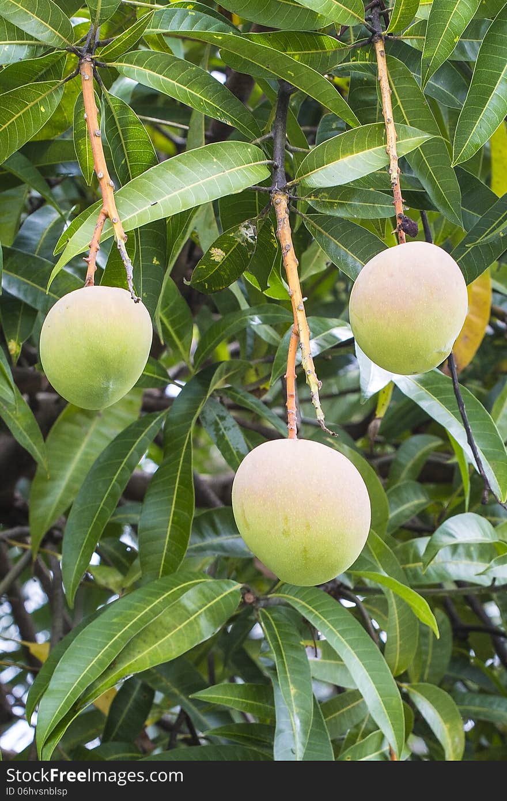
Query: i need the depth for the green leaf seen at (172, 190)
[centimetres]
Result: It's 82 cm away.
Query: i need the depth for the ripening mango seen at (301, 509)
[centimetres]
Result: It's 73 cm away.
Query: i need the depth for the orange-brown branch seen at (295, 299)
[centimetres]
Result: It's 75 cm away.
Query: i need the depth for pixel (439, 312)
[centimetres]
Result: It's 76 cm away.
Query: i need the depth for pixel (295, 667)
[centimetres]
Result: It's 115 cm away.
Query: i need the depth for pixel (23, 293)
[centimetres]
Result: It's 121 cm away.
